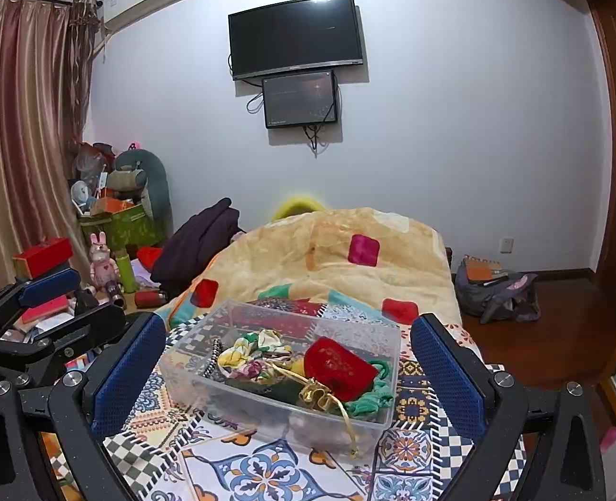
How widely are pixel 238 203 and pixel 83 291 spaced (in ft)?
3.779

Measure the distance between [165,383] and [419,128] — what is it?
1.579 m

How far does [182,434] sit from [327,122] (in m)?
1.490

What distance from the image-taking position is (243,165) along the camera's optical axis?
1.682m

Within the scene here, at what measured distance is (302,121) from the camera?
4.760 feet

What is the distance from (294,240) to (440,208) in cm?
106.8

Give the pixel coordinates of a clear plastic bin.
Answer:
[211, 382]

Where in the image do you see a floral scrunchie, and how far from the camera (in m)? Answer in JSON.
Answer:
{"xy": [254, 355], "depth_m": 0.311}

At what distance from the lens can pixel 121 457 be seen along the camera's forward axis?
0.221 metres

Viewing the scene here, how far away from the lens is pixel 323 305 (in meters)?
0.595

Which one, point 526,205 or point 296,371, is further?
point 526,205

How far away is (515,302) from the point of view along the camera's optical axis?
122.6 cm

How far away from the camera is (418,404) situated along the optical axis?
32.4 cm

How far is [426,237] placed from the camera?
0.874 metres

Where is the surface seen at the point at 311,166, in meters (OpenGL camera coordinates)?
(0.021, 0.472, -1.614)

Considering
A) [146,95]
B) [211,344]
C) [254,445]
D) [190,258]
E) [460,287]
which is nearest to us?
[254,445]

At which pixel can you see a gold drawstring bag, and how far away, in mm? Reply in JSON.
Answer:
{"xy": [316, 393], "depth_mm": 251}

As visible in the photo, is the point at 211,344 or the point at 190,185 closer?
the point at 211,344

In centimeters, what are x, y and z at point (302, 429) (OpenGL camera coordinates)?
(-0.3, -18.3, -26.0)

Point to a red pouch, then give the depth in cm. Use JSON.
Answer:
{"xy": [339, 367], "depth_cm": 27.3}

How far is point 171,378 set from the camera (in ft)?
0.963
